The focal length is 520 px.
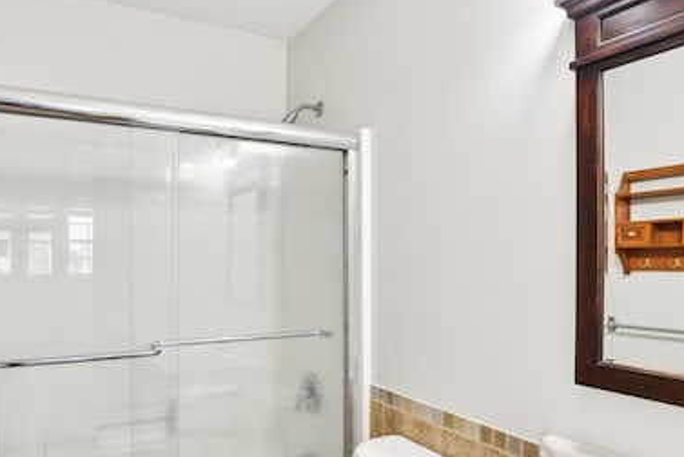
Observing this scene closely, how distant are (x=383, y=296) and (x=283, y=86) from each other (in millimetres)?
1303

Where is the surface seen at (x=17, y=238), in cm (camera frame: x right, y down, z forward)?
(-104, 4, 168)

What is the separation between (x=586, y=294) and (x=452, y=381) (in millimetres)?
526

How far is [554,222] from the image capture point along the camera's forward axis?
1191mm

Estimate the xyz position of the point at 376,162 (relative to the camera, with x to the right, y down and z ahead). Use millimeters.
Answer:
(126, -233, 1873)

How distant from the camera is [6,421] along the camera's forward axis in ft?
5.36

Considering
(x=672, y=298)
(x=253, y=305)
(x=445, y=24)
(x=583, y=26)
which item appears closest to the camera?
(x=672, y=298)

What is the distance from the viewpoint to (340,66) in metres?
2.12

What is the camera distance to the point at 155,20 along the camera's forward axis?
7.65 feet

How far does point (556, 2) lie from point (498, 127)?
0.32m

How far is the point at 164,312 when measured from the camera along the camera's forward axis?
1.82m

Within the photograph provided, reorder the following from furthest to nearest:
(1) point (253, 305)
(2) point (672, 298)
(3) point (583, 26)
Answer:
1. (1) point (253, 305)
2. (3) point (583, 26)
3. (2) point (672, 298)

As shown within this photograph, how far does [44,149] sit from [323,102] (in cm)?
106

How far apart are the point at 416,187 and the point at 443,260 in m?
0.27

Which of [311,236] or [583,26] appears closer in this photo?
[583,26]

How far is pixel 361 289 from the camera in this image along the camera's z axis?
74.2 inches

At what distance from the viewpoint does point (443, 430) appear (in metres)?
1.48

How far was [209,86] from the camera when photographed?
95.4 inches

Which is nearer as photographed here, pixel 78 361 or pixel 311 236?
pixel 78 361

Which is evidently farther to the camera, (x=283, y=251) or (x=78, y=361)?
(x=283, y=251)

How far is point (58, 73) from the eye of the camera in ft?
7.02

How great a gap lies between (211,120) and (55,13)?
0.95m

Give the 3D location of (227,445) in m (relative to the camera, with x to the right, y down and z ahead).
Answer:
(-0.43, 0.82, 1.90)
